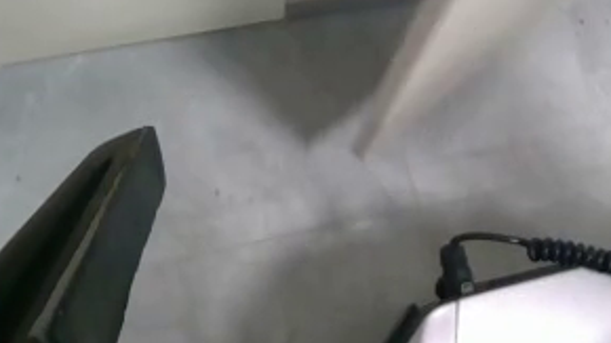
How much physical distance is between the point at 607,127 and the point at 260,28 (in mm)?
476

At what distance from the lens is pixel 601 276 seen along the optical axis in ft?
1.915

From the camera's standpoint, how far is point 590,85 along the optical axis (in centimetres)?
89.9

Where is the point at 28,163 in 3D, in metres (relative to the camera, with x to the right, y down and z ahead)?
(-0.313, -0.009, 0.817)

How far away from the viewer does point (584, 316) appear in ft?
1.887

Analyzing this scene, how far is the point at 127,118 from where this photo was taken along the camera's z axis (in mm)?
833

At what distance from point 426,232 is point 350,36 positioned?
26.3 cm

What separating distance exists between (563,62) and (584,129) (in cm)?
9.5

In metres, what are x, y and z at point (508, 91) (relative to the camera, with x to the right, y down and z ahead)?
(0.268, -0.105, 0.886)

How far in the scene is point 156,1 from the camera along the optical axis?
0.667 m

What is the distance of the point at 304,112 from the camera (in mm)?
855

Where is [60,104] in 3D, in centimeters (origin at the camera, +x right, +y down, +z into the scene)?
(-27.9, -7.7, 82.0)

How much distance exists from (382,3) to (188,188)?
0.324 m

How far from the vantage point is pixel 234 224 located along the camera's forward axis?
0.825 m

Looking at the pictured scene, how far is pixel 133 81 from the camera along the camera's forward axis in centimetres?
82.9

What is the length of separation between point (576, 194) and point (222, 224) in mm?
453

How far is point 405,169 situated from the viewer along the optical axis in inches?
33.65

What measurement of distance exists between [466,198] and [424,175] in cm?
6.1
